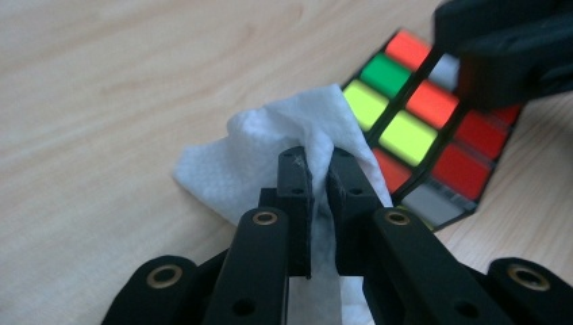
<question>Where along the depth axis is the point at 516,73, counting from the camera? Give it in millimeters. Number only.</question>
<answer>87</answer>
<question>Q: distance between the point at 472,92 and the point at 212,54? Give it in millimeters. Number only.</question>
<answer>139</answer>
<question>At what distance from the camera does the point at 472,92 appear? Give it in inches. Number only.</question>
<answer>4</answer>
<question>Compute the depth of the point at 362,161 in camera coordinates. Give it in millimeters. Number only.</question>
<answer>88</answer>
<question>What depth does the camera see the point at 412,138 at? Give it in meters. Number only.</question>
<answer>0.09</answer>
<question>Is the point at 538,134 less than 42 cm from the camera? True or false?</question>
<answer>True.</answer>
